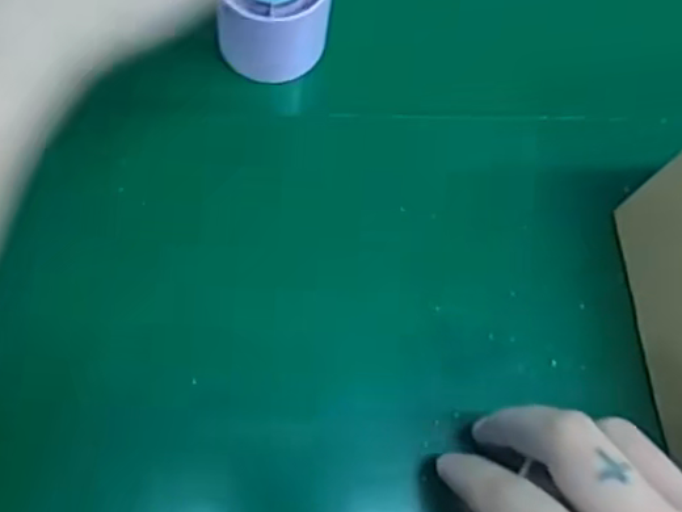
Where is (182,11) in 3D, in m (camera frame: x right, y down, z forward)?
(-0.055, -0.085, 0.259)

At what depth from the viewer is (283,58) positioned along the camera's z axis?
378mm

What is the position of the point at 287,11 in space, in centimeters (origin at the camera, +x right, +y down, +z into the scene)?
(-2.4, -10.9, 33.9)

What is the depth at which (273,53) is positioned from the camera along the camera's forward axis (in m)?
0.376

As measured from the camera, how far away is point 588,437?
0.848 feet

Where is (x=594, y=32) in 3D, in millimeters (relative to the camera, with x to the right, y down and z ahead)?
(247, -225, 806)

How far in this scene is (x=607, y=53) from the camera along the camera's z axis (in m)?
0.804

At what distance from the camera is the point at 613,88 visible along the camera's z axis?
0.813 metres

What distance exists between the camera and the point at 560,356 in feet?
1.098

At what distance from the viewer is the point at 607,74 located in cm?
80.9

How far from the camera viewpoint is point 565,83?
0.846 m

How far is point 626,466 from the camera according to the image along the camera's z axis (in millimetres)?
251
